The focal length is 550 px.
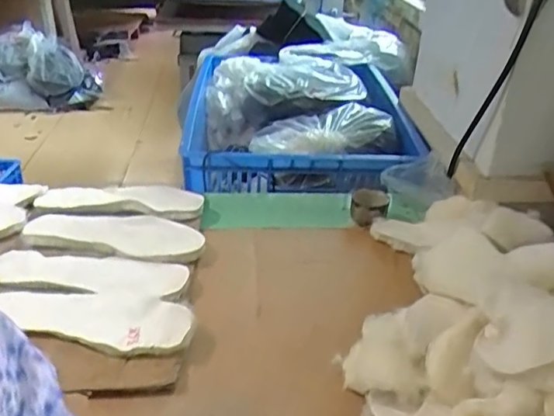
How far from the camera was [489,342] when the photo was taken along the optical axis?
1.755 ft

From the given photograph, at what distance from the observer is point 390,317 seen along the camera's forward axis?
0.590 metres

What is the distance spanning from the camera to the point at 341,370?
0.625 meters

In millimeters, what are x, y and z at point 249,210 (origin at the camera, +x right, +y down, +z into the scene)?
(-50, 5, 1001)

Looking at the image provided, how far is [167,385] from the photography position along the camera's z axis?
58.9cm

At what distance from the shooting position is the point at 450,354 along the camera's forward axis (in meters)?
0.566

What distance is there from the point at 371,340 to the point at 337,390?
0.233 ft

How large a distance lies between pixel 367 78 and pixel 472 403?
101.9 centimetres

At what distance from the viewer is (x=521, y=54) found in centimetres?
83.1

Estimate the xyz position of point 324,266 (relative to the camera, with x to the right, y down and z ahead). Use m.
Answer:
(0.072, 0.088, 0.823)

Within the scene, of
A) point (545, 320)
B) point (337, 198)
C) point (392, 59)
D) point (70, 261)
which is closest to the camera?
point (545, 320)

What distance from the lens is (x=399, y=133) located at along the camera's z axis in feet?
3.689

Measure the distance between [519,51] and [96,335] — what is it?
70.3 cm

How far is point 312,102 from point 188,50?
79.6cm

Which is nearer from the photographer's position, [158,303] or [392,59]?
[158,303]

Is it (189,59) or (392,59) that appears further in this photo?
(189,59)

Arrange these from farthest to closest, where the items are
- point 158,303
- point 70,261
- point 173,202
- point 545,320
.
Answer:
point 173,202
point 70,261
point 158,303
point 545,320

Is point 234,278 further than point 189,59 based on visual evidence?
No

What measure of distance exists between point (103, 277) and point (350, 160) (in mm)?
488

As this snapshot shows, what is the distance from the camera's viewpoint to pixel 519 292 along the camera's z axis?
22.98 inches

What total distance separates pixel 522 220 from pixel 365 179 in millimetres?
296

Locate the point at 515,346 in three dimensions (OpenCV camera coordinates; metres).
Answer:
(0.230, 0.134, 0.528)

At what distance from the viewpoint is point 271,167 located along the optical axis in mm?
1020
